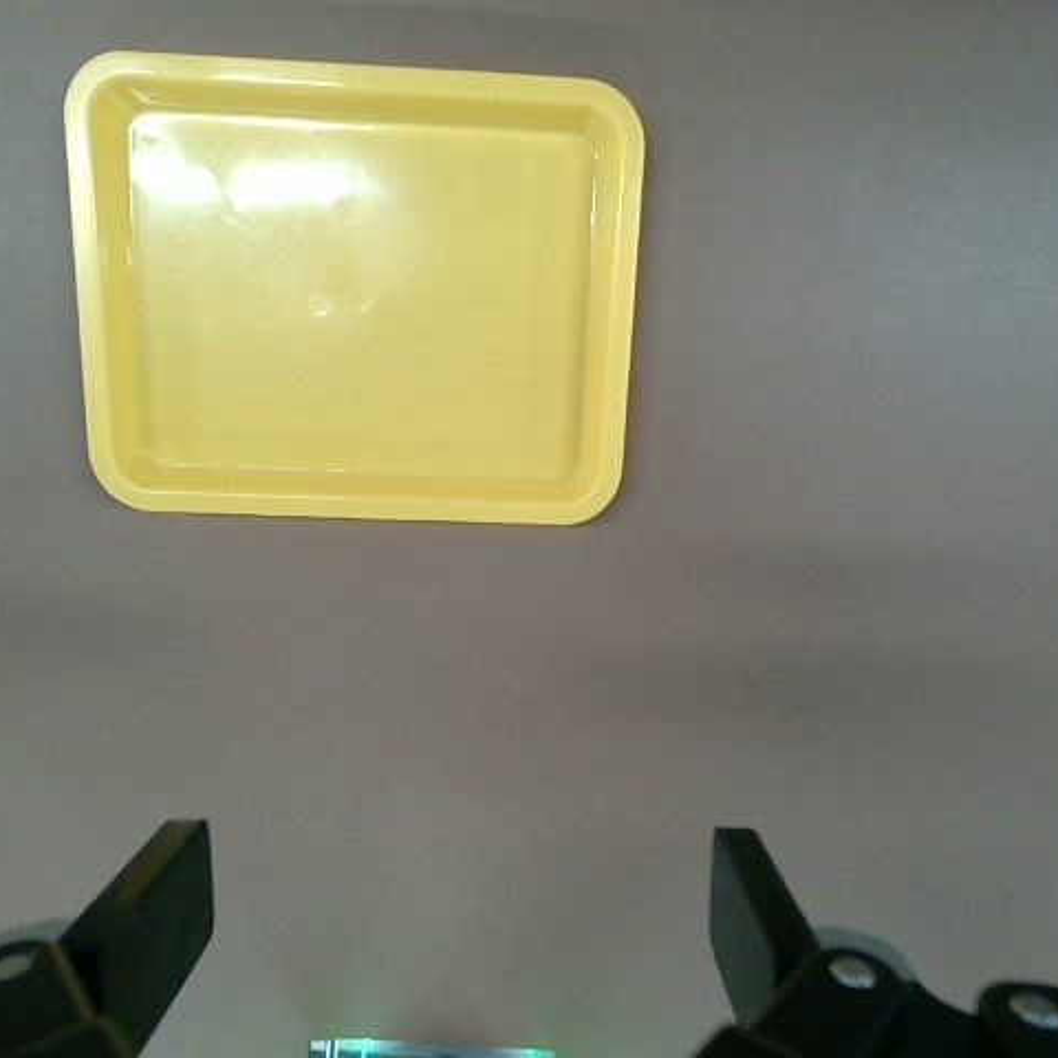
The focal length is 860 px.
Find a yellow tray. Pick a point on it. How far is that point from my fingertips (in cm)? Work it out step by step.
Where the fingertips would meet: pixel (469, 843), depth ≈ 16.4 cm
Yellow tray: pixel (355, 287), depth ≈ 54.0 cm
Forward = object depth - fingertip depth = 54.0 - 16.4 = 37.6 cm
Right of the fingertips ≈ -9.7 cm
Down from the fingertips ≈ -21.5 cm
Straight-line distance = sqrt(forward^2 + right^2 + down^2) = sqrt(37.6^2 + (-9.7)^2 + (-21.5)^2) = 44.4 cm
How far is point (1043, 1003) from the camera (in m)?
0.096
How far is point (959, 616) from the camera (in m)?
0.607
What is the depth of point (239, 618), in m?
0.587
